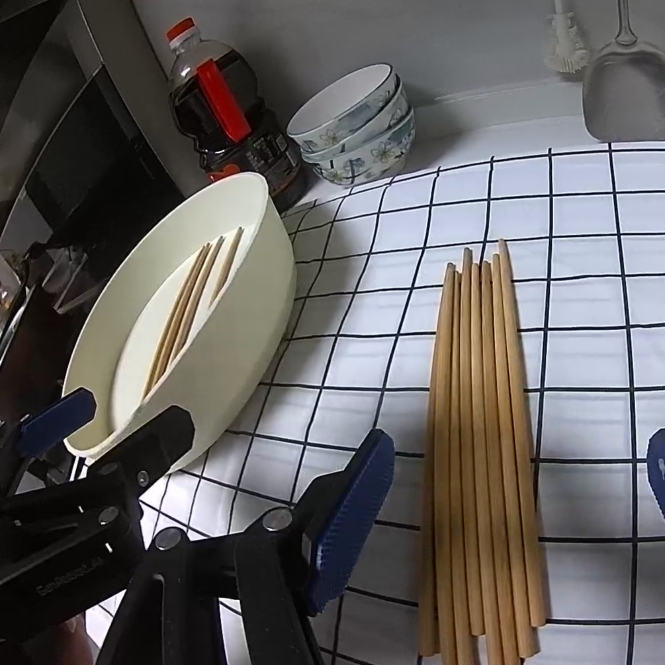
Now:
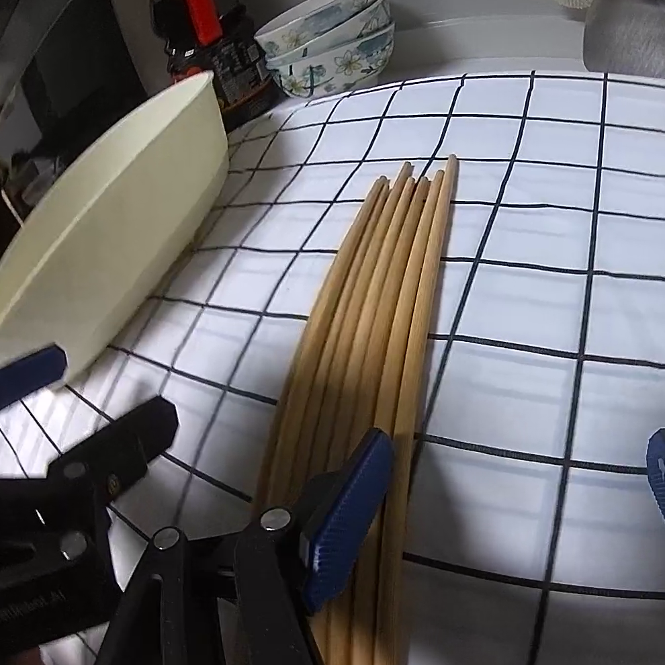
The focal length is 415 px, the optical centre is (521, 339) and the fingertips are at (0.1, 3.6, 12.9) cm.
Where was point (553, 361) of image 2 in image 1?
[614, 395]
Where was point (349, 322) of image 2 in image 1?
[465, 388]
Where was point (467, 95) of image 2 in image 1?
[499, 178]
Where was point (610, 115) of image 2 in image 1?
[619, 183]
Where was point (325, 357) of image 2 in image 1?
[454, 416]
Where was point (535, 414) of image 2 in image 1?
[609, 433]
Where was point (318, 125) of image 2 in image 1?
[372, 215]
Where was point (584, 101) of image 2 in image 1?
[596, 173]
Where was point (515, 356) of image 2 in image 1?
[588, 396]
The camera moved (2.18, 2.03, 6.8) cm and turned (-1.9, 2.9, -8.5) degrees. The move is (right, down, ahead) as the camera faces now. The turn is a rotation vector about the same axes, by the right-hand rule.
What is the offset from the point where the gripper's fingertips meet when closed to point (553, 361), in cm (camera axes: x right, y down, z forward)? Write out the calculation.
Match in image 1: (614, 395)
Lens distortion: small
Corrected for the turn = (614, 395) rotated by (1.9, -2.9, 8.5) degrees = (584, 392)
Disparity in x = 584 - 553 = 31 px
Pixels from centre = 584 - 521 = 63 px
Depth = (focal length × move right - pixels from centre × move ahead) / disparity = (415 × 2.18 - 63 × 6.8) / 31 = (904.7 - 428.4) / 31 = 476.3 / 31 = 15.4 cm
Right of the camera = (x - centre x) × depth / focal length = (553 - 521) × 15.4 / 415 = 1.2 cm
Down from the camera = (y - centre y) × depth / focal length = (361 - 339) × 15.4 / 415 = 0.8 cm
From the fingertips = (right, down, depth) - fingertips = (1.2, 0.8, 15.4) - (0.1, 3.6, 12.9) = (1.1, -2.8, 2.5) cm
Between the fingers? no
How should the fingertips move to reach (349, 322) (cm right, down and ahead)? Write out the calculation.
Match in image 1: (465, 388)
Lens distortion: too large to triangulate
Depth ≈ 15.2 cm
Right of the camera ≈ -6.7 cm
Down from the camera ≈ -0.6 cm
From the fingertips = (right, down, depth) - fingertips = (-6.7, -0.6, 15.2) - (0.1, 3.6, 12.9) = (-6.8, -4.2, 2.3) cm
Between the fingers? no
